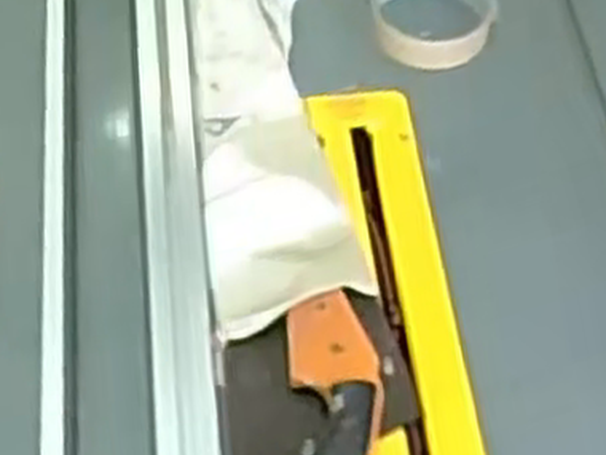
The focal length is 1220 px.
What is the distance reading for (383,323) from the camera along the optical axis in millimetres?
707

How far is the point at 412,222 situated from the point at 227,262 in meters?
0.124

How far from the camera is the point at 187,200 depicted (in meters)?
0.666

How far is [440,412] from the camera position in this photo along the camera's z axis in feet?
2.217

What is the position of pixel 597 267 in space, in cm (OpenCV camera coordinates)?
(18.0, 2.5, 74.7)

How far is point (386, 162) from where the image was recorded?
0.791 metres

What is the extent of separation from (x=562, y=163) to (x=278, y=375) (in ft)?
0.788

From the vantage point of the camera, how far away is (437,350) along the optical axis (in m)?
0.701

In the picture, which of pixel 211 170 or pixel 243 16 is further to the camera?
pixel 243 16

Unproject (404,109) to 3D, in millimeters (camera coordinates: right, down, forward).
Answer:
(67, -77, 811)

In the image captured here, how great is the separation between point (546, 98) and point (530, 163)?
0.049 metres

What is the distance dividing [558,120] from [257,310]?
24.8 centimetres

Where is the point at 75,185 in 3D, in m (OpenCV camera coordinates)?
(-0.143, -0.026, 0.769)

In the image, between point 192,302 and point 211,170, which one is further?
point 211,170

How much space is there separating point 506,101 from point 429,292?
16.7 centimetres

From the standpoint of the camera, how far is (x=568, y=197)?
77.1 centimetres

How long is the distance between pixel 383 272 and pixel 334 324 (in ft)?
0.221

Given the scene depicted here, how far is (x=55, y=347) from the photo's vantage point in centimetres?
63.6

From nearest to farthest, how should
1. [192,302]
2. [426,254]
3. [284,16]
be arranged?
[192,302]
[426,254]
[284,16]

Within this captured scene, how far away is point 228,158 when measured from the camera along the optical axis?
30.29 inches

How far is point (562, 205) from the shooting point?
771 mm

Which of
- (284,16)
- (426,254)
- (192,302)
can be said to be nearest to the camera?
(192,302)

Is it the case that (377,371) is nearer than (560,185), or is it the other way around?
(377,371)
